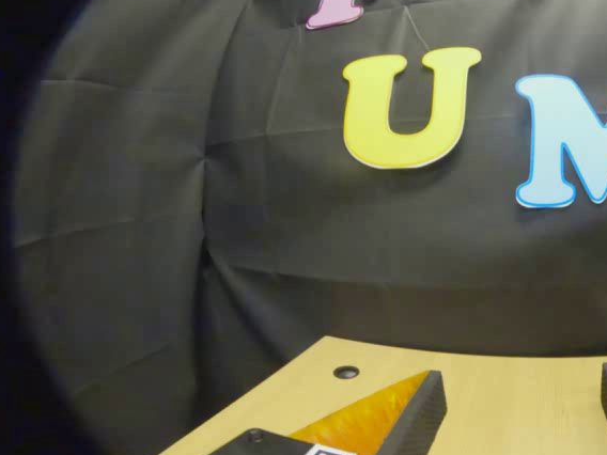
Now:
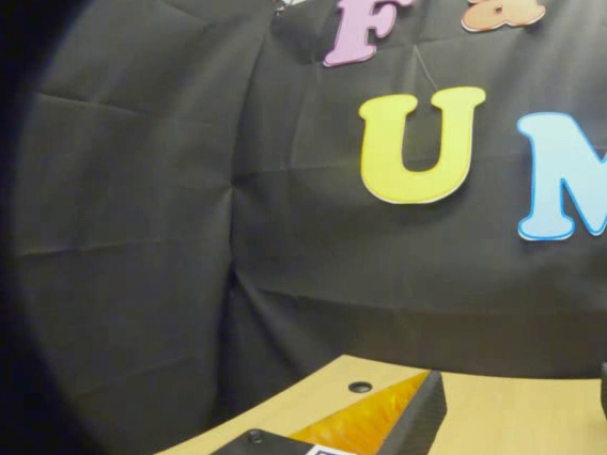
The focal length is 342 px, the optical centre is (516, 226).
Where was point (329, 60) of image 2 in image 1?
[312, 22]
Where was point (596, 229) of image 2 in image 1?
[598, 196]
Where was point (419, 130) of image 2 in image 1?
[408, 91]
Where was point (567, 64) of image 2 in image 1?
[569, 29]
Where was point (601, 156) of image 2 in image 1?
[603, 121]
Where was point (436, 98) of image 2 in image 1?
[427, 58]
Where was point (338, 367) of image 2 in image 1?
[321, 350]
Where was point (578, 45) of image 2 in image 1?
[580, 11]
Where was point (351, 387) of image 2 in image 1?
[336, 372]
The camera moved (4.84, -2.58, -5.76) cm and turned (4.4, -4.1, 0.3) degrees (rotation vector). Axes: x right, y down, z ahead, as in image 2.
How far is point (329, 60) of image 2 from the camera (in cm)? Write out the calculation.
Same point in image 1: (312, 22)
Lens distortion: too large to triangulate
Depth ≈ 93.4 cm
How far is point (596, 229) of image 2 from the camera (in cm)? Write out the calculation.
Same point in image 1: (598, 196)
Lens distortion: small
Corrected for the turn = (598, 196) rotated by (-4.4, 4.1, -0.3) degrees = (624, 222)
Disparity in x = 624 - 596 = 28 px
Pixels from centre = 624 - 516 = 108 px
Depth = (focal length × move right - pixels from centre × move ahead) / disparity = (342 × 4.84 - 108 × (-5.76)) / 28 = (1655.28 - (-622.08)) / 28 = 2277.36 / 28 = 81.3 cm
